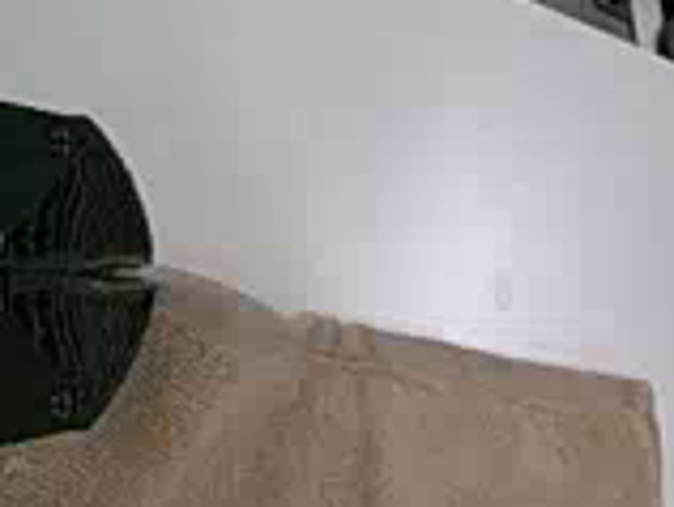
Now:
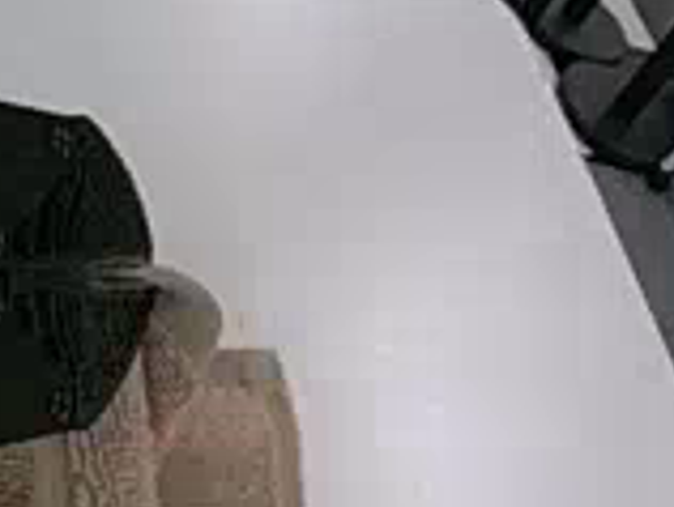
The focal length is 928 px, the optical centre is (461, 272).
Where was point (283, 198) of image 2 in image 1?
[637, 321]
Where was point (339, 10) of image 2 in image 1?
[668, 136]
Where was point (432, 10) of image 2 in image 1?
out of view
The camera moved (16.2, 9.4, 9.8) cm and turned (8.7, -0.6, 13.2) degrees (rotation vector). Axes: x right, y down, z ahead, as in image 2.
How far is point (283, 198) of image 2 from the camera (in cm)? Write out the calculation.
Match in image 1: (637, 321)
Lens distortion: small
Corrected for the turn = (637, 321) rotated by (-8.7, 0.6, -13.2) degrees = (673, 420)
Shift in x = 673 - 283 = 390 px
Pixels from centre = 673 - 461 = 212 px
Depth = (focal length * move right - pixels from centre * move ahead) / shift = (928 * 16.2 - 212 * 9.8) / 390 = (15033.6 - 2077.6) / 390 = 12956 / 390 = 33.2 cm
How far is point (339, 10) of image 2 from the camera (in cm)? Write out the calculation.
Match in image 1: (668, 136)
Lens distortion: small
Corrected for the turn = (668, 136) rotated by (-8.7, 0.6, -13.2) degrees = (655, 232)
Shift in x = 655 - 339 = 316 px
Pixels from centre = 655 - 461 = 194 px
Depth = (focal length * move right - pixels from centre * move ahead) / shift = (928 * 16.2 - 194 * 9.8) / 316 = (15033.6 - 1901.2) / 316 = 13132.4 / 316 = 41.6 cm
